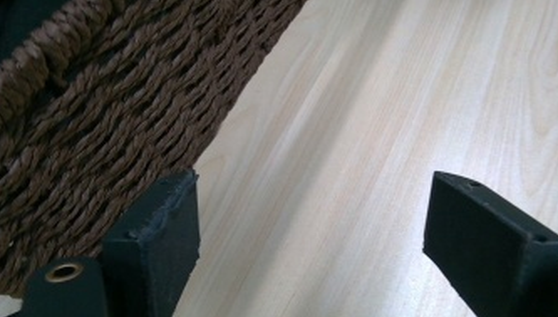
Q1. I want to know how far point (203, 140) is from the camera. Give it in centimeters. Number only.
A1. 21.0

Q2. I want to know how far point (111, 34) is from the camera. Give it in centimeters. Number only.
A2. 11.8

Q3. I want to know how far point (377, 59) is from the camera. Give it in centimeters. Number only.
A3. 25.3

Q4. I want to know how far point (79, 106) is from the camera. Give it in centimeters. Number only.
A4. 11.9

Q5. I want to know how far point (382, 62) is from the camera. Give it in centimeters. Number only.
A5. 25.2

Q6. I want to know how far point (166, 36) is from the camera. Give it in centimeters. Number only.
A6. 14.8

